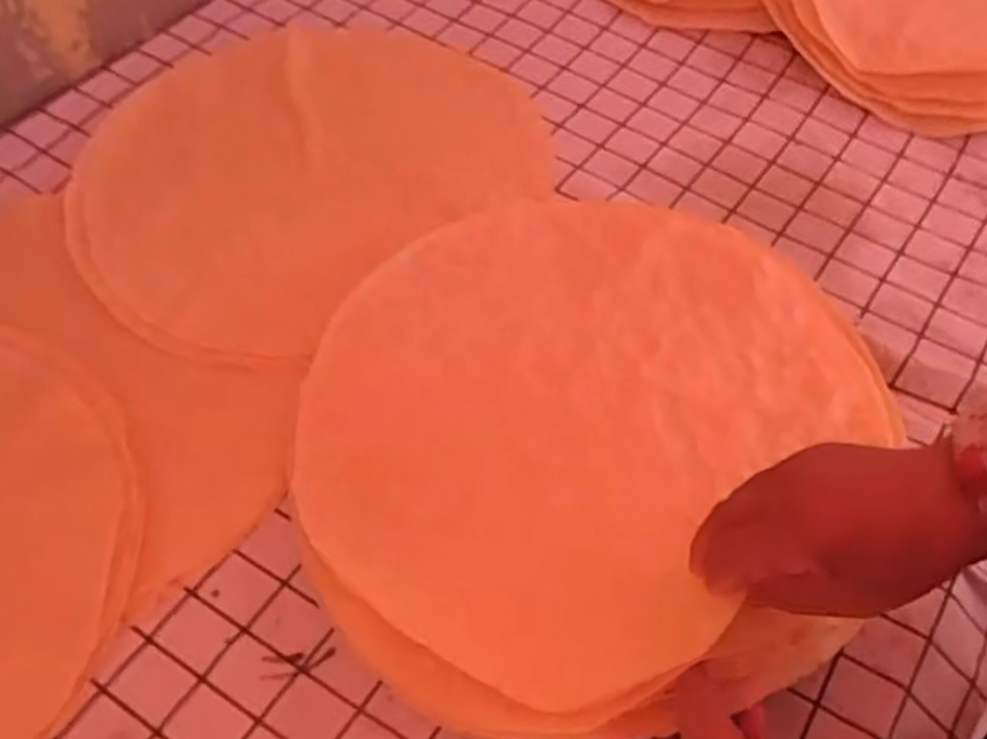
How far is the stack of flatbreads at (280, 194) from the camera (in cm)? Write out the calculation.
Edge pixels: (123, 326), (496, 69)
Physical size ≈ 36.8 cm
Apparent size = √((496 − 123)² + (326 − 69)²) = 453 px
Focal length ≈ 870 px
Distance from the camera = focal length × physical size ÷ apparent size = 870 × 36.8 ÷ 453 = 70.7 cm
